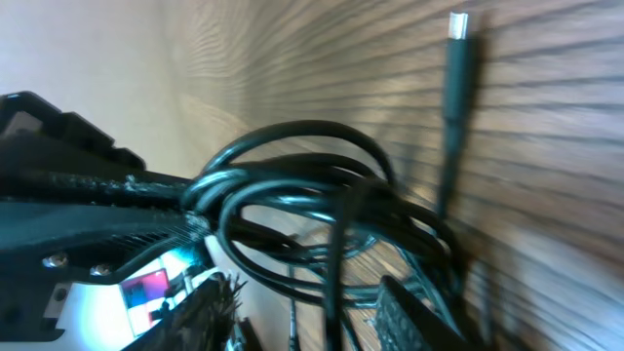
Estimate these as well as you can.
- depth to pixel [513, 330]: 0.10 metres
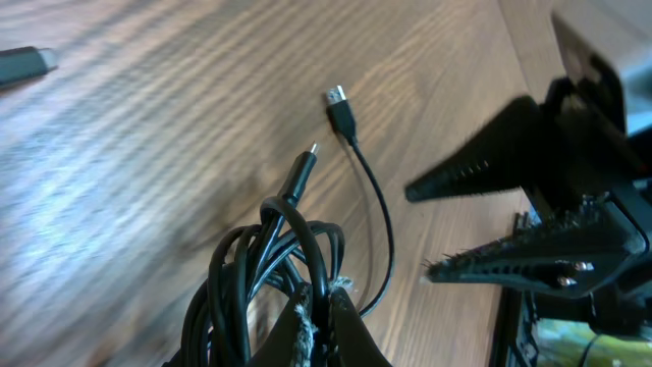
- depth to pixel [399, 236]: 0.31 metres
